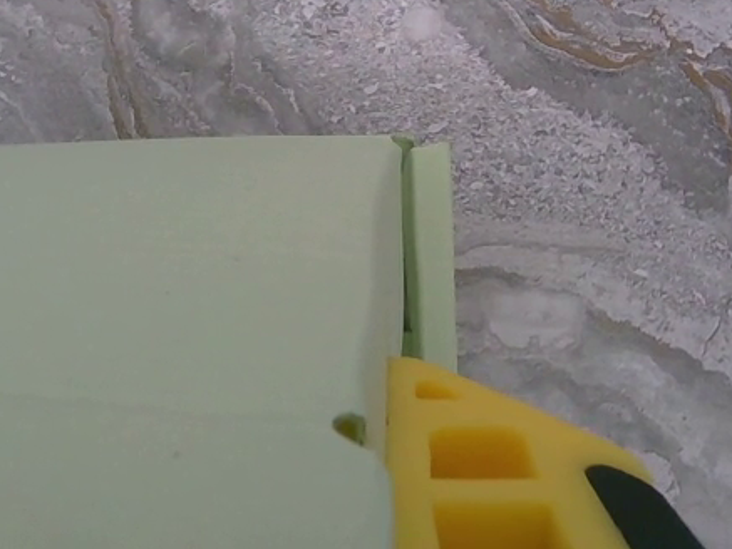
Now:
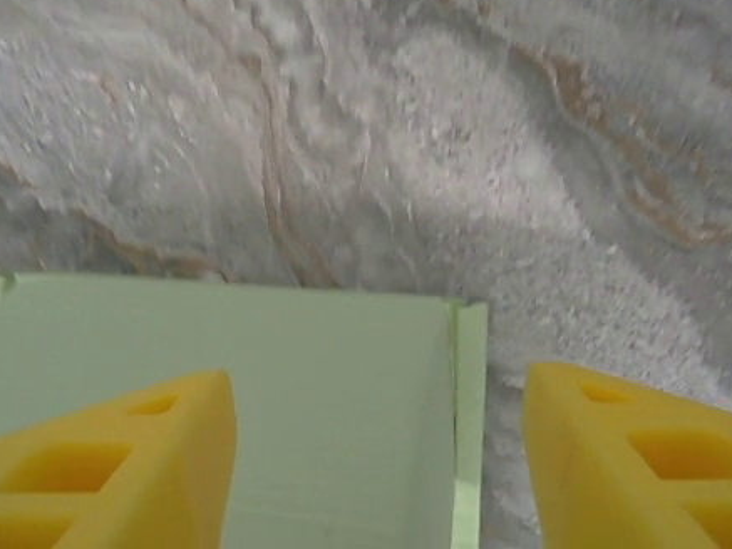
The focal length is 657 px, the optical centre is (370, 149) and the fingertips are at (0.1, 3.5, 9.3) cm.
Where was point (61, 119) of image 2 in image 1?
out of view
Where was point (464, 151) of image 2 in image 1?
[345, 25]
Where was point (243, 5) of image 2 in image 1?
out of view
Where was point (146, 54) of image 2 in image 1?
out of view
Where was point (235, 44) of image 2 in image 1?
out of view
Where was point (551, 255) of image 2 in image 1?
[466, 112]
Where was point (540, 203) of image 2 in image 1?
[441, 61]
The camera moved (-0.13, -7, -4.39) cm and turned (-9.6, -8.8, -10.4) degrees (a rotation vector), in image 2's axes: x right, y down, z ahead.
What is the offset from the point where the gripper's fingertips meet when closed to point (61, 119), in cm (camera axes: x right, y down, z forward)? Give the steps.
Match in image 1: out of view, so can't triangulate
Depth by eye ≈ 26.6 cm
Right of the camera = (x - centre x) × depth / focal length = (61 - 370) × 26.6 / 657 = -12.5 cm
Down from the camera = (y - centre y) × depth / focal length = (119 - 149) × 26.6 / 657 = -1.2 cm
Offset = (right, down, depth) - fingertips = (-12.5, -1.2, 26.6) - (0.1, 3.5, 9.3) = (-12.6, -4.7, 17.3) cm
Between the fingers? no
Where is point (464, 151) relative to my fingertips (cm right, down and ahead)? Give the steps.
Match in image 1: (345, 25)
Lens distortion: small
Corrected for the turn = (345, 25) rotated by (9.6, 8.8, 10.4) degrees = (482, -88)
Shift in y = -88 - 151 = -239 px
Pixels from centre = -88 - 149 = -237 px
Depth = (focal length × move down - pixels from centre × move ahead) / shift = (657 × (-7) - (-237) × (-4.39)) / (-239) = (-4599 - 1040.43) / (-239) = -5639.43 / (-239) = 23.6 cm
Right of the camera = (x - centre x) × depth / focal length = (464 - 370) × 23.6 / 657 = 3.4 cm
Down from the camera = (y - centre y) × depth / focal length = (151 - 149) × 23.6 / 657 = 0.1 cm
Offset = (right, down, depth) - fingertips = (3.4, 0.1, 23.6) - (0.1, 3.5, 9.3) = (3.3, -3.4, 14.3) cm
Between the fingers? no
